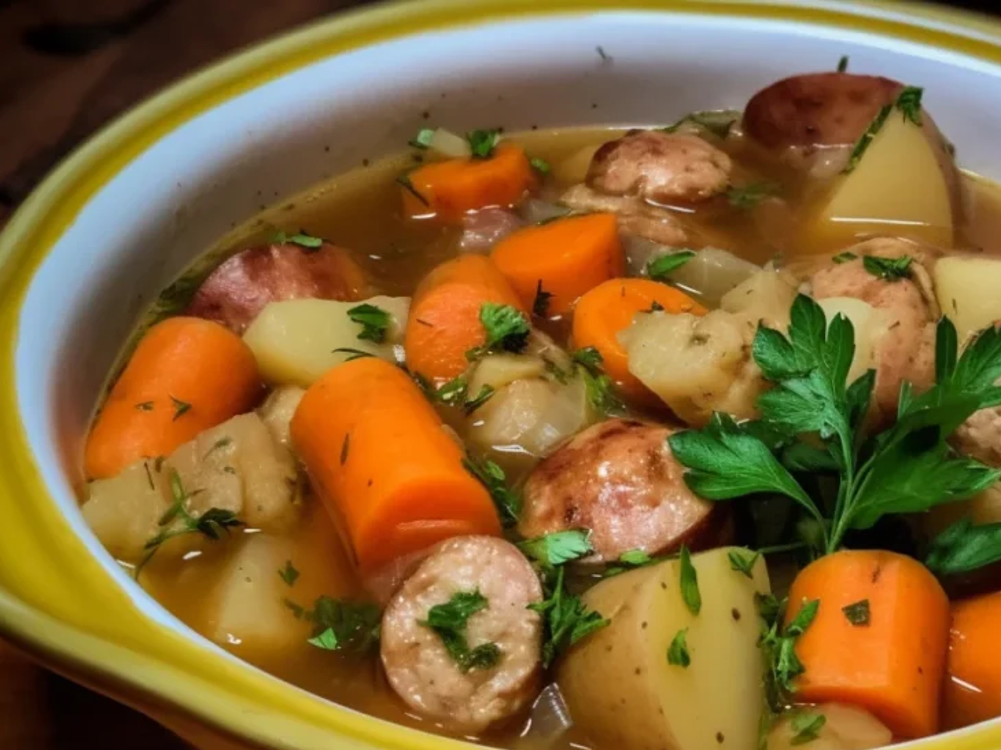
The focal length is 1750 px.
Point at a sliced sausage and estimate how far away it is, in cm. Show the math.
Pixel: (615, 491)
Opposite edges: (523, 484), (710, 503)
Size in pixels = √((710 − 523)² + (503 − 484)²) = 188 px
Physical size ≈ 2.9 cm
Distance = focal length × physical size / size in pixels = 1750 × 2.9 / 188 = 27.0 cm
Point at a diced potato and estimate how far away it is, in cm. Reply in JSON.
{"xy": [658, 688], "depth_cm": 24.4}
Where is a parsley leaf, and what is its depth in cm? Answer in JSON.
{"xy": [982, 543], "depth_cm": 26.3}
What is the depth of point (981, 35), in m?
0.366
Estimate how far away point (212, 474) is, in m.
0.276
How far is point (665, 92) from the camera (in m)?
0.385
